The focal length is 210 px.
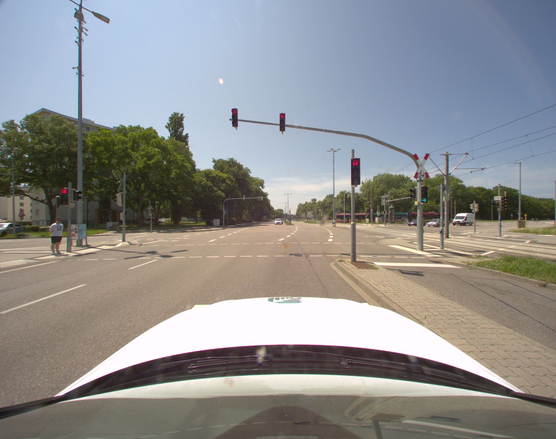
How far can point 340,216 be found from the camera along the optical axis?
76.0 metres

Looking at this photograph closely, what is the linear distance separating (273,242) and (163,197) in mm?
33071

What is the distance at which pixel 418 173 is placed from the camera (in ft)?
39.7

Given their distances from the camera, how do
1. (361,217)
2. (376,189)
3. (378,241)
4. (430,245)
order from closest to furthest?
1. (430,245)
2. (378,241)
3. (361,217)
4. (376,189)

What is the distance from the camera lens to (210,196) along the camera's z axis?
125 feet

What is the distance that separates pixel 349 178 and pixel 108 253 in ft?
37.4

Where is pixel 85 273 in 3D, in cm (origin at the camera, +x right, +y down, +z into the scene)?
(-578, 159, 610)

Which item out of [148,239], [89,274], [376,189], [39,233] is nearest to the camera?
[89,274]

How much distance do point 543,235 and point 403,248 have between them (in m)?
17.7

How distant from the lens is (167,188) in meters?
38.5

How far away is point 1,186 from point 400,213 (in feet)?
278

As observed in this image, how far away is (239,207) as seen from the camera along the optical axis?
65326 mm

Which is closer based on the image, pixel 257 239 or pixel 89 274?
pixel 89 274

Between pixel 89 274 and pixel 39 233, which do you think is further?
pixel 39 233

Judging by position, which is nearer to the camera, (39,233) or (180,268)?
(180,268)

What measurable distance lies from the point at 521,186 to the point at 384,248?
30.3m

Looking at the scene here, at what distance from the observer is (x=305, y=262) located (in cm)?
715

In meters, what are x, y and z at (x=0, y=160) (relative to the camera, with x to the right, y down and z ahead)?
(-37.34, -7.57, 27.62)

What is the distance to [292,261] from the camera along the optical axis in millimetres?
7146

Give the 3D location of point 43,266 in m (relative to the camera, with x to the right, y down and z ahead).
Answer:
(-8.27, 1.67, 7.20)

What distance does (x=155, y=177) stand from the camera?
30.3 m

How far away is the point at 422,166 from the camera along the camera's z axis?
10.3m

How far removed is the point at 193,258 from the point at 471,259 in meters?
10.9
